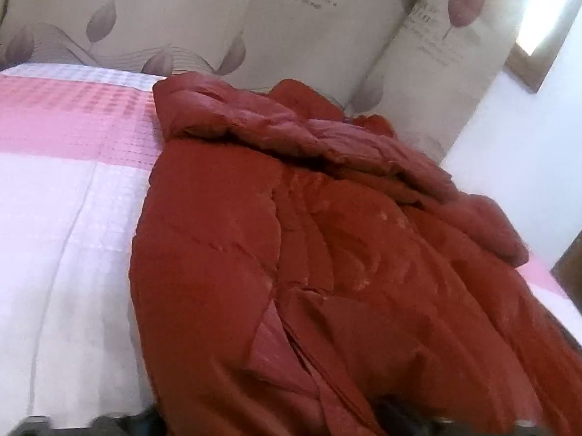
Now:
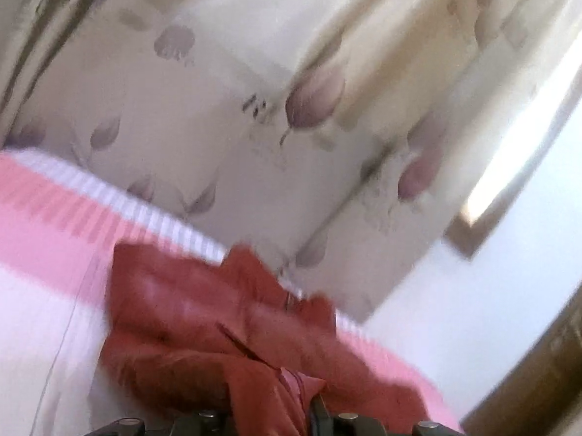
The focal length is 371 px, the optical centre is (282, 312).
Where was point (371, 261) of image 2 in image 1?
[434, 96]
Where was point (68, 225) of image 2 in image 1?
[79, 105]
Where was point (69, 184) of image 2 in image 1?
[73, 76]
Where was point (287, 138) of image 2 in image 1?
out of view
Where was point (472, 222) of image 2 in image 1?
[529, 53]
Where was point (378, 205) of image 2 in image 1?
[431, 32]
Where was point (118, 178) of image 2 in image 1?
[128, 62]
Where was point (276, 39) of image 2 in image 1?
out of view
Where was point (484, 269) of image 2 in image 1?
[550, 106]
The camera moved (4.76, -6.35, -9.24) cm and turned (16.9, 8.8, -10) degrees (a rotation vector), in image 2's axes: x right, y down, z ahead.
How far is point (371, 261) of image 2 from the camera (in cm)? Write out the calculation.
Match in image 1: (434, 96)
Lens distortion: too large to triangulate
Depth by eye ≈ 79.2 cm
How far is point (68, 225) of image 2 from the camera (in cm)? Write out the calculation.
Match in image 1: (79, 105)
Lens distortion: too large to triangulate
Depth by eye ≈ 45.9 cm
